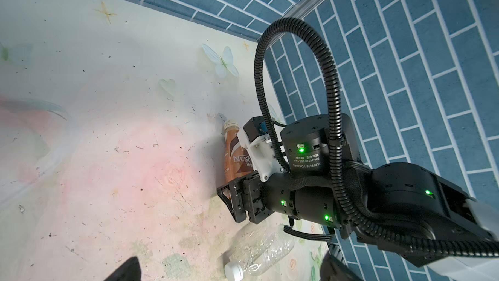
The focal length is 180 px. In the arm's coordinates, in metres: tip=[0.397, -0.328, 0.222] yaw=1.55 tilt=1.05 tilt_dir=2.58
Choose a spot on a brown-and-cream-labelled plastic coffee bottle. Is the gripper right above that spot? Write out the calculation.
Brown-and-cream-labelled plastic coffee bottle: at (234, 154)
Spot straight below the gripper: (119, 247)
Gap right in the image ≈ 0.145 m
Gap up in the image ≈ 0.139 m
Image right, in the arm's axes = (cos(yaw), sin(yaw)) = (cos(1.55), sin(1.55)) = (0.021, 1.000)
Image up, in the arm's axes = (-sin(yaw), cos(yaw)) = (-1.000, 0.021)
Move = gap right · image right + gap up · image up = 0.145 · (0.021, 1.000) + 0.139 · (-1.000, 0.021) = (-0.136, 0.148) m
New position = tip + move = (0.397, -0.328) + (-0.136, 0.148) = (0.261, -0.180) m
Length of the move = √((-0.136)² + 0.148²) = 0.201 m
Lined up (within 0.02 m)? 0.201 ≥ 0.02, so no
